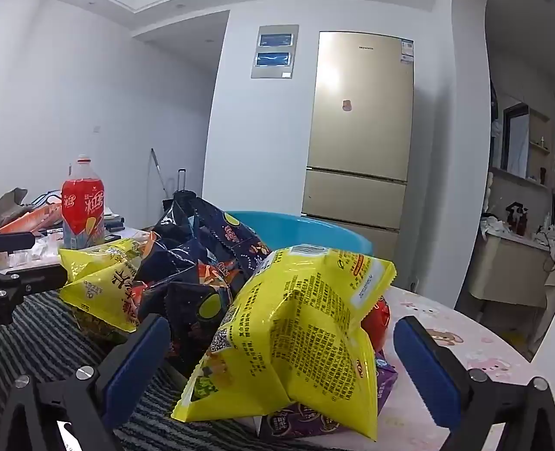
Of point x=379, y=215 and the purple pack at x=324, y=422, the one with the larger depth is point x=379, y=215.
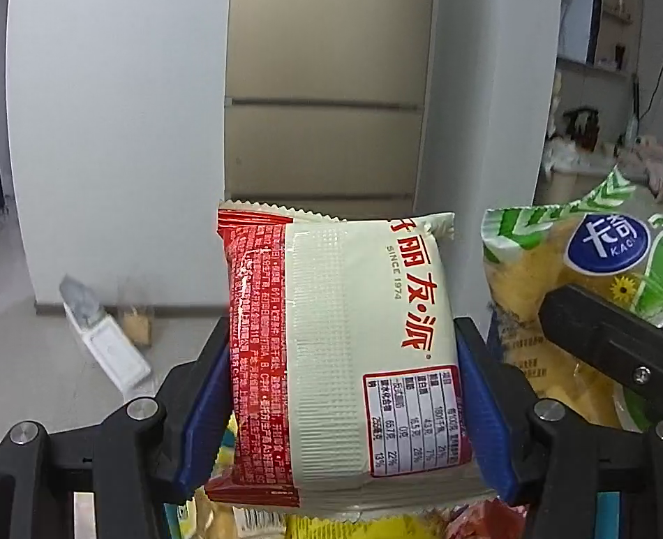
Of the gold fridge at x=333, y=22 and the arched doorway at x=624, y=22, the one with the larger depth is the arched doorway.
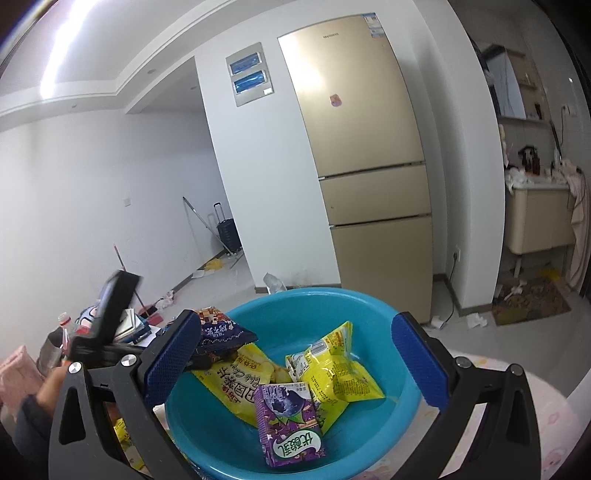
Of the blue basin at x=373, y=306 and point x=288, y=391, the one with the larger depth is the blue basin at x=373, y=306.
